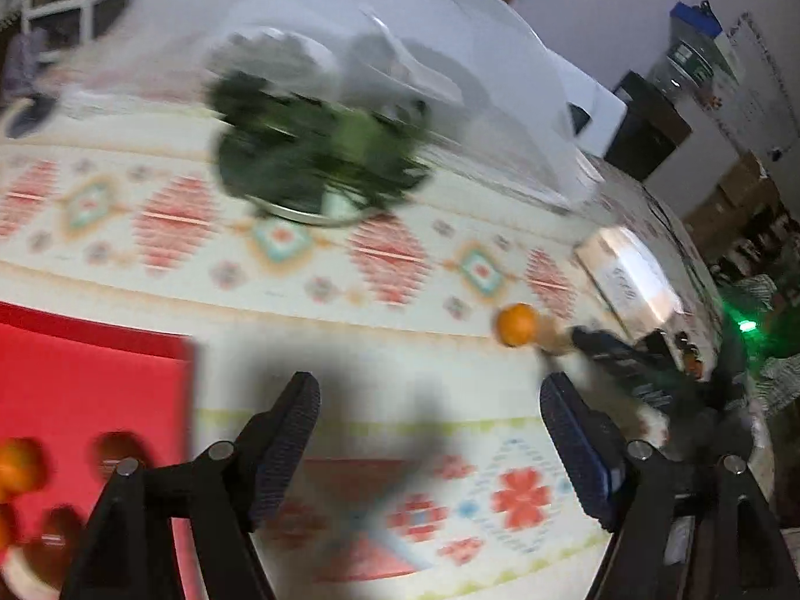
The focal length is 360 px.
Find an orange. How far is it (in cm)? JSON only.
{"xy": [515, 324], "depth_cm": 28.0}
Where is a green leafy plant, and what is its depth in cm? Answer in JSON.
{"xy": [282, 150], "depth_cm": 23.1}
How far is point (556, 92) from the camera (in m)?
0.390
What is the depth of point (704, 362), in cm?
46.7
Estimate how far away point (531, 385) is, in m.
0.288
